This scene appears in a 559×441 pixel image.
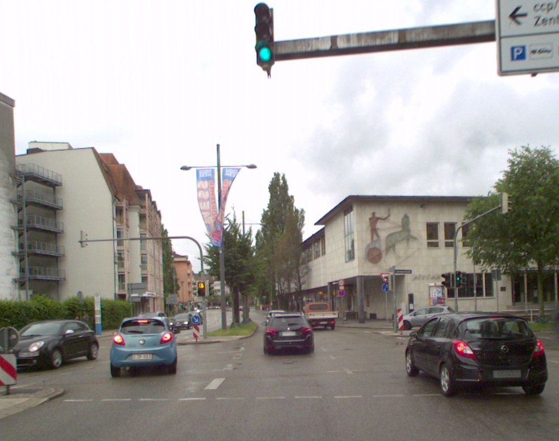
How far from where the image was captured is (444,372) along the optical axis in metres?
7.76

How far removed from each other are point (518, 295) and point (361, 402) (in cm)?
4138

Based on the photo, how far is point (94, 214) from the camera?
6127 centimetres

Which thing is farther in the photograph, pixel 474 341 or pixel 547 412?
pixel 474 341

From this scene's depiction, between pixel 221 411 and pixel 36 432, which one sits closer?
pixel 36 432

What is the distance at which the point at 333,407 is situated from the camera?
7206 millimetres

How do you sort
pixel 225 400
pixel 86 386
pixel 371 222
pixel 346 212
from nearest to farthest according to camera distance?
1. pixel 225 400
2. pixel 86 386
3. pixel 371 222
4. pixel 346 212

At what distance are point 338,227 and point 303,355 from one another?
29.0m

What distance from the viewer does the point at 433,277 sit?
39.0 meters

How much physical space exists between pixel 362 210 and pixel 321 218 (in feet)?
27.3

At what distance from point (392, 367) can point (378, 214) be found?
28126 millimetres

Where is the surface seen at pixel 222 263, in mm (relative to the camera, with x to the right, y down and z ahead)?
(-3458, 2672, 30052)

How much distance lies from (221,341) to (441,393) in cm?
1663

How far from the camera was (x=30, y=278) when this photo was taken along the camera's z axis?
5504cm

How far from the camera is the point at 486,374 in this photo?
730 centimetres

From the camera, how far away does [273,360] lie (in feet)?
48.1

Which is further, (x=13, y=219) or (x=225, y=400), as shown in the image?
(x=13, y=219)

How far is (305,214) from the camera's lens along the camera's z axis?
6552 centimetres

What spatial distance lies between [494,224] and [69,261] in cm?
5098

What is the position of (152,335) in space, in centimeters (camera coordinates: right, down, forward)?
(-317, 284, 1193)

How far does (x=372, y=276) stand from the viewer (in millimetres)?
40713

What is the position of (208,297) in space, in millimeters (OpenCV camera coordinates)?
(-3840, 4119, 25935)

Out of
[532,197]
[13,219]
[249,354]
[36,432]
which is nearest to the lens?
[36,432]
